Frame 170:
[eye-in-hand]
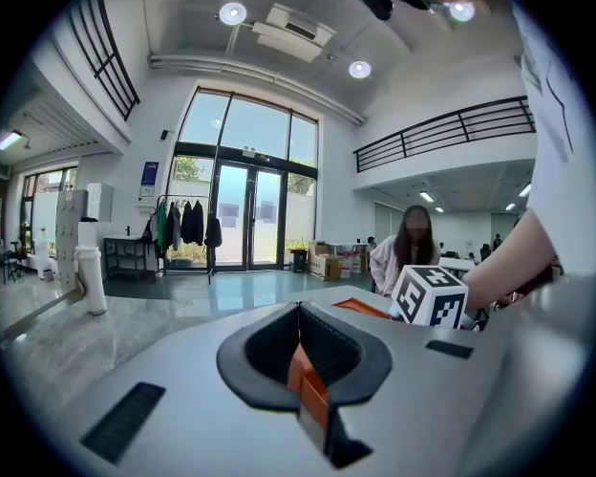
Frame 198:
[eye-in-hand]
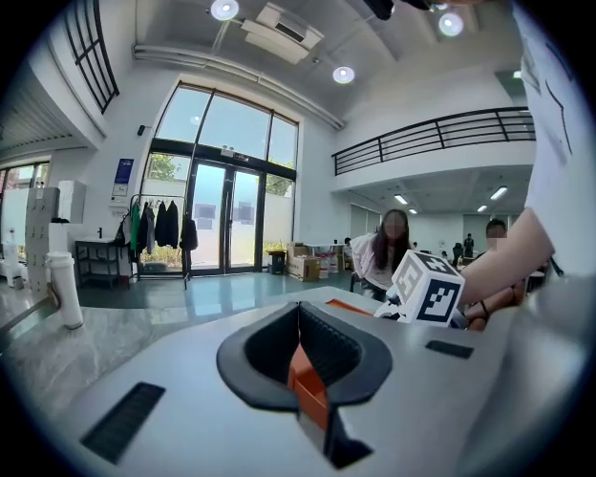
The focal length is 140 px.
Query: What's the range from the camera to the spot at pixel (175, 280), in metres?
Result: 2.13
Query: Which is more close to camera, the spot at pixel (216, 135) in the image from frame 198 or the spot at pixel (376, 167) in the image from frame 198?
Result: spot at pixel (216, 135) in the image from frame 198
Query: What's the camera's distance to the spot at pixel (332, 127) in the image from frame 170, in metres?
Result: 3.43
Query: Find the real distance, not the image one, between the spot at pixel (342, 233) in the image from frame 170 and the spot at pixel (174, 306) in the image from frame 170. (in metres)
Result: 3.87
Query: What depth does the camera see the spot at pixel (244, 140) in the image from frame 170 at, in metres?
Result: 2.73
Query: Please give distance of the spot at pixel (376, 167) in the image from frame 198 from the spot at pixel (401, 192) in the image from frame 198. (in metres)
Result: 1.51
